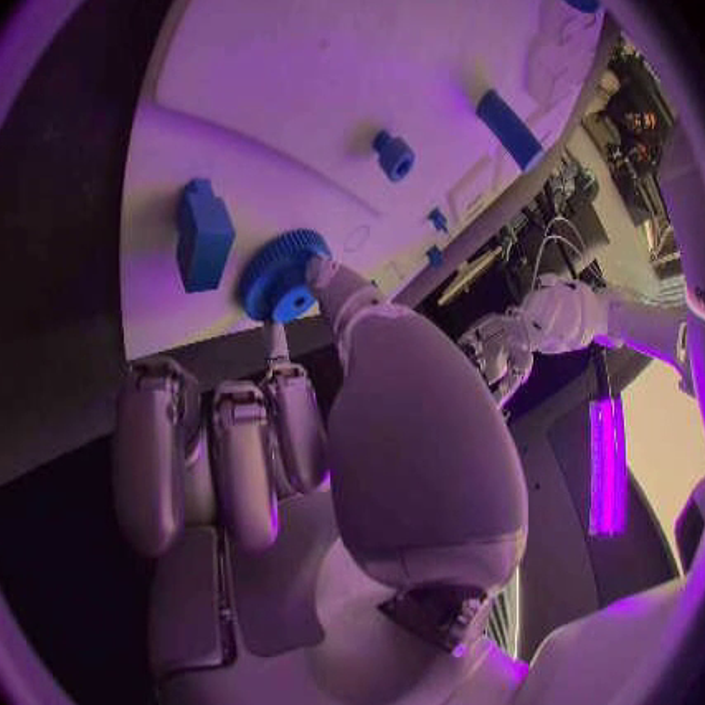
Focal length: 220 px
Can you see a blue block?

yep

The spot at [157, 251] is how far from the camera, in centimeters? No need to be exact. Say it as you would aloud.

six centimetres

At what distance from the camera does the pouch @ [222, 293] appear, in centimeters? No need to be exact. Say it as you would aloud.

no pouch in view

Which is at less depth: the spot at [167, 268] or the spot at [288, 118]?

the spot at [288, 118]

